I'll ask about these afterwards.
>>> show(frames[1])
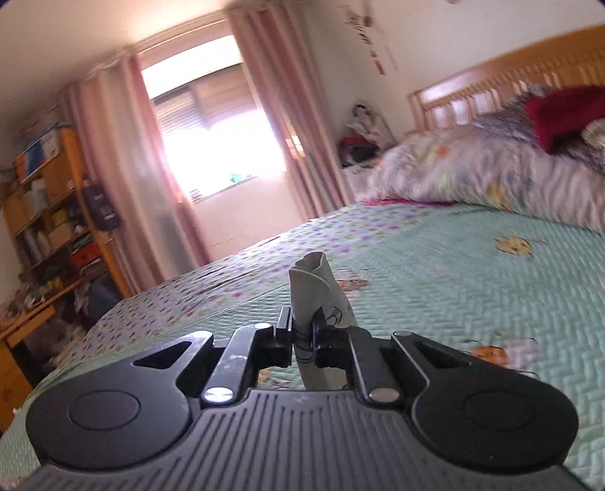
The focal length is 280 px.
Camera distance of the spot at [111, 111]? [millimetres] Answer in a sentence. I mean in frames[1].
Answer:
I'd say 1819 millimeters.
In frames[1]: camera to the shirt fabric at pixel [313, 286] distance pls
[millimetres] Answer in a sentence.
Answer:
It's 112 millimeters away.
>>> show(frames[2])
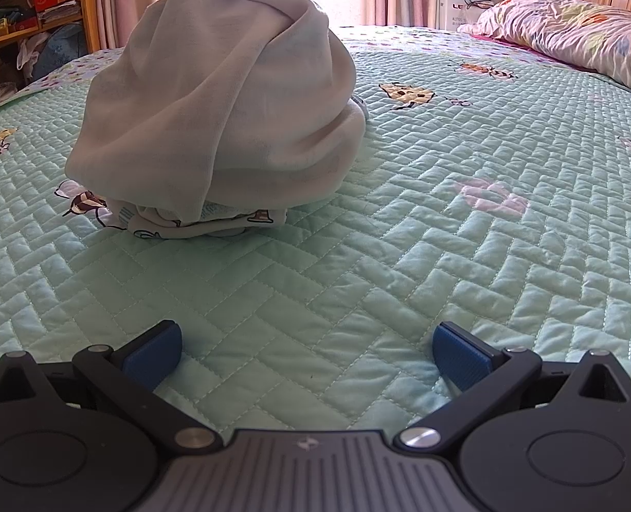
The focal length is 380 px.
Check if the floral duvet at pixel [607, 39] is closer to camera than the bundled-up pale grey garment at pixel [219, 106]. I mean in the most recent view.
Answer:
no
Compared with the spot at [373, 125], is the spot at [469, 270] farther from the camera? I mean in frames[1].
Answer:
no
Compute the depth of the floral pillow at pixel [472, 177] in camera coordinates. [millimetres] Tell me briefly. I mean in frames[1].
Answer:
Around 697 millimeters.
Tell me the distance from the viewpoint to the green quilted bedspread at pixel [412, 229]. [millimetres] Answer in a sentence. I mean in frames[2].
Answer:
It's about 203 millimeters away.
